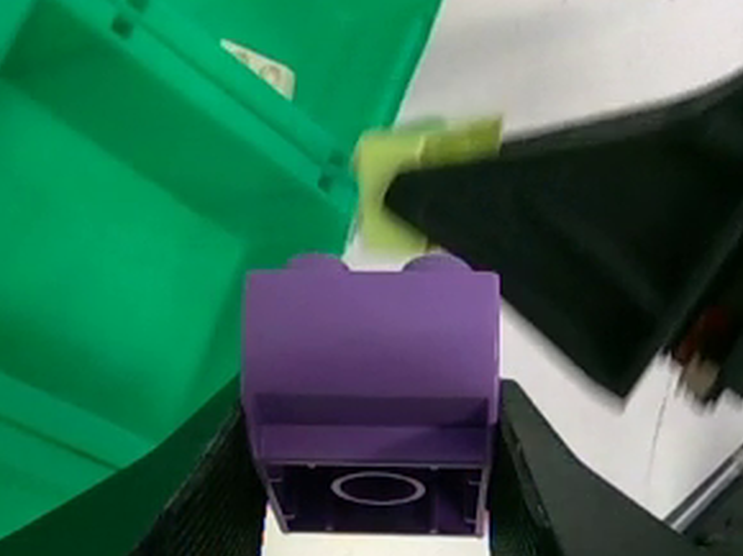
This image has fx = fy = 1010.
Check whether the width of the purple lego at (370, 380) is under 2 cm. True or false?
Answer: false
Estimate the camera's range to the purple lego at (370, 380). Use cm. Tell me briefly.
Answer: Roughly 12.0 cm from the viewpoint.
